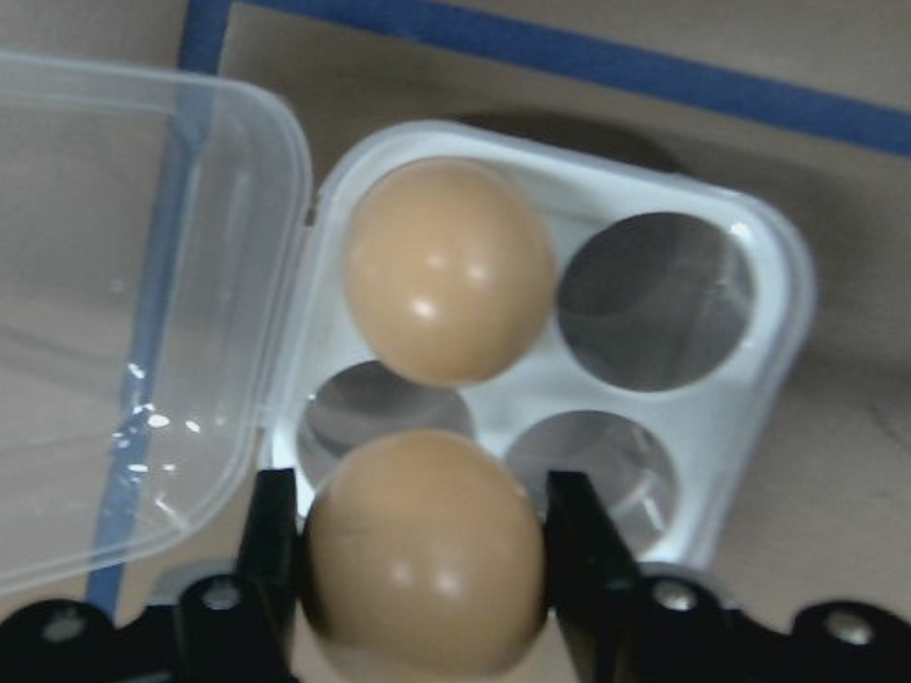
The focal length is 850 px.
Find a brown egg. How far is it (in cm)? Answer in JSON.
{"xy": [425, 549], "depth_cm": 12.6}
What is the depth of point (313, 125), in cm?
22.1
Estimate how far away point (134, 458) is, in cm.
24.4
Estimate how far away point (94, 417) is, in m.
0.241
